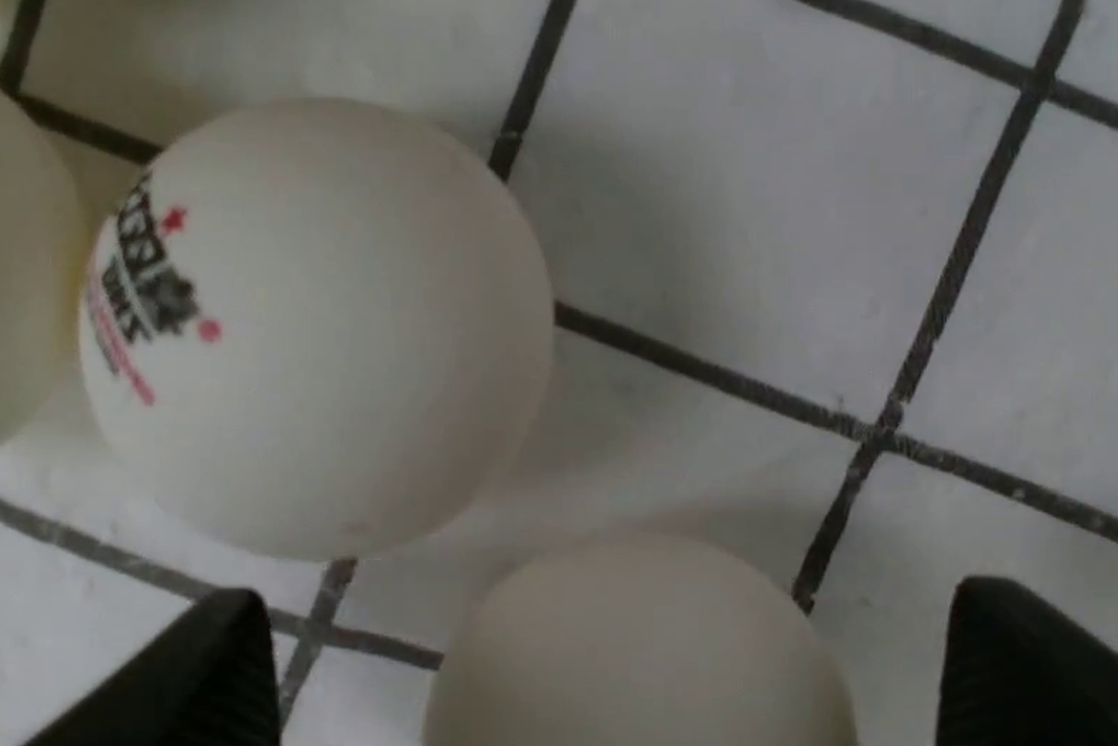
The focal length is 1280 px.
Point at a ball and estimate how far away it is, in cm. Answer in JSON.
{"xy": [316, 312], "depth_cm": 9.5}
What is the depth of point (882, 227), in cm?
13.4
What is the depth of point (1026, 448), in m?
0.138
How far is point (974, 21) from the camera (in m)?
0.132
